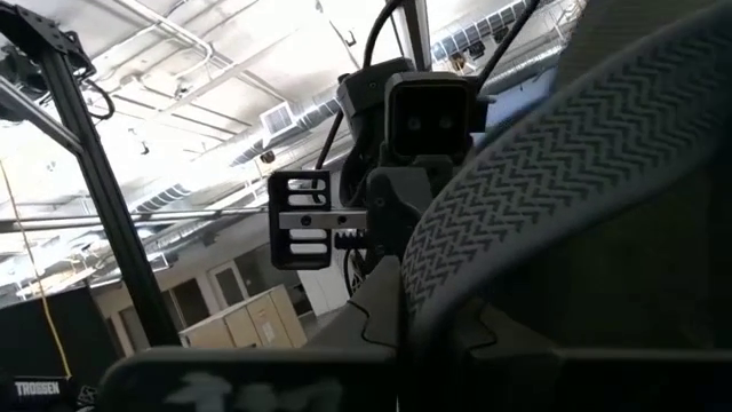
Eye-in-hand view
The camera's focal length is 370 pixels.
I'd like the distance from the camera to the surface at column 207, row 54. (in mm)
2918 millimeters
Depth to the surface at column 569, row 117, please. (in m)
0.082 meters
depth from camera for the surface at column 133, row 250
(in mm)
595 millimeters
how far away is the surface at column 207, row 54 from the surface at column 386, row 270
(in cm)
333.8 centimeters
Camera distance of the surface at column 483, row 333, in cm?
6.2 centimeters
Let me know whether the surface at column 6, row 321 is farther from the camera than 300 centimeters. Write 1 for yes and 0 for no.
0
